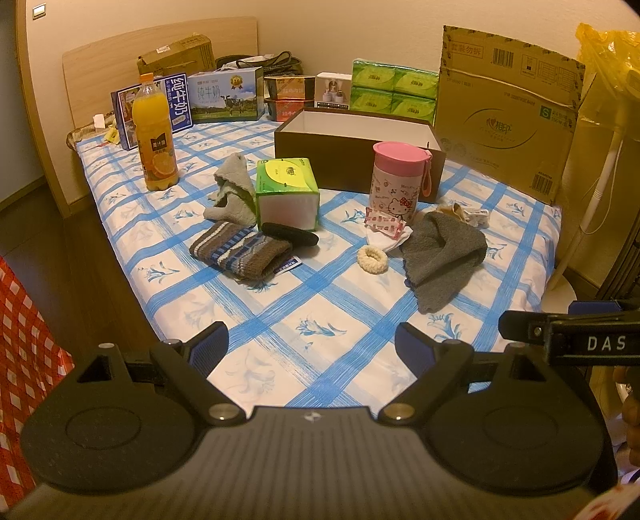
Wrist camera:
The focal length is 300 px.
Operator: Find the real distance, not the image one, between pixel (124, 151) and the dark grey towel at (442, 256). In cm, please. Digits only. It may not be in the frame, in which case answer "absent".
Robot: 102.9
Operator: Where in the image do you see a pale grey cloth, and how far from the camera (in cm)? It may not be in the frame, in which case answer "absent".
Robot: (233, 192), 48.9 cm
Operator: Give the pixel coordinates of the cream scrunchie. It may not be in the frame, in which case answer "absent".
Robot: (373, 259)
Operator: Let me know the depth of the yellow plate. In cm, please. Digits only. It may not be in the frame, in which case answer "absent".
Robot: absent
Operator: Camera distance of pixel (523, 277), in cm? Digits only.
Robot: 41.4
